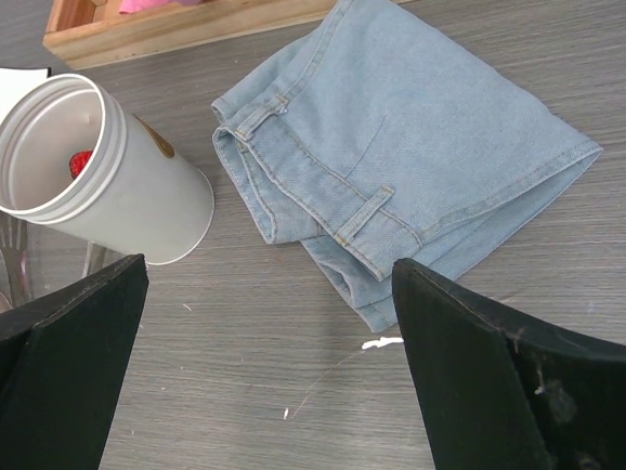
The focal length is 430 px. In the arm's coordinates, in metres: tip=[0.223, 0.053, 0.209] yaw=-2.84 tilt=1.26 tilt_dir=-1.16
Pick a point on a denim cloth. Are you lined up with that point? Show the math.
Denim cloth: pixel (374, 145)
Going straight down, the gripper lands at: (356, 327)
Gap right in the picture: about 0.028 m
Gap up in the picture: about 0.144 m
Picture right, in the arm's axes = (cos(yaw), sin(yaw)) = (cos(-2.84), sin(-2.84)) = (-0.955, -0.297)
Picture up, in the arm's axes = (-sin(yaw), cos(yaw)) = (0.297, -0.955)
Move = gap right * picture right + gap up * picture up = 0.028 * (-0.955, -0.297) + 0.144 * (0.297, -0.955) = (0.016, -0.146) m
New position = tip + move = (0.223, 0.053) + (0.016, -0.146) = (0.239, -0.093) m
Distance to move = sqrt(0.016^2 + (-0.146)^2) = 0.147 m
Lined up (within 0.02 m)? 0.147 >= 0.02, so no
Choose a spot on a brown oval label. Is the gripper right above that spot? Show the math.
Brown oval label: pixel (162, 144)
Going straight down, the gripper lands at: (356, 327)
Gap right in the picture: about -0.128 m
Gap up in the picture: about 0.135 m
Picture right, in the arm's axes = (cos(yaw), sin(yaw)) = (cos(-2.84), sin(-2.84)) = (-0.955, -0.297)
Picture up, in the arm's axes = (-sin(yaw), cos(yaw)) = (0.297, -0.955)
Move = gap right * picture right + gap up * picture up = -0.128 * (-0.955, -0.297) + 0.135 * (0.297, -0.955) = (0.162, -0.091) m
New position = tip + move = (0.223, 0.053) + (0.162, -0.091) = (0.385, -0.038) m
Distance to move = sqrt(0.162^2 + (-0.091)^2) = 0.186 m
Lined up (within 0.02 m)? 0.186 >= 0.02, so no
